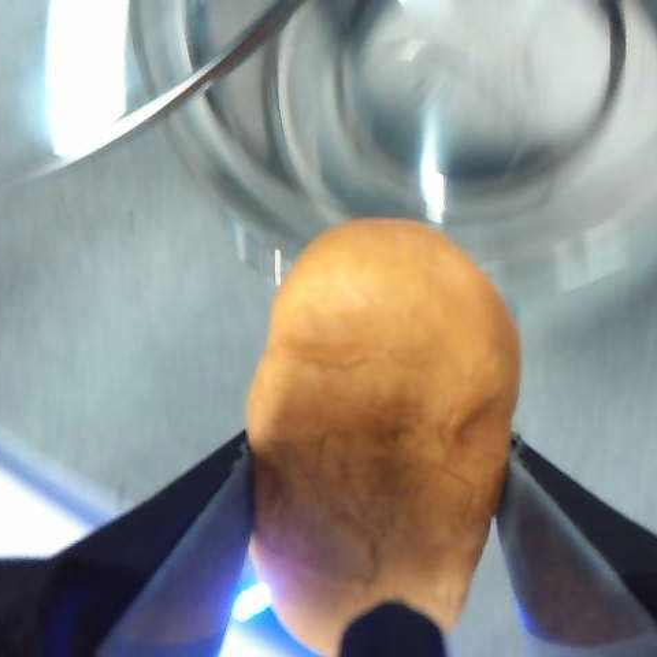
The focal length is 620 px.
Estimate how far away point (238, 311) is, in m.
0.357
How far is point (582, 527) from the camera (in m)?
0.092
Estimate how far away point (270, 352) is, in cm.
11.4
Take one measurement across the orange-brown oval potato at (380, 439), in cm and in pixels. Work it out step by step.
True span ≈ 4.9 cm
Endpoints: (247, 418), (506, 459)
Apparent span = √((506 - 247)² + (459 - 418)²) = 262 px
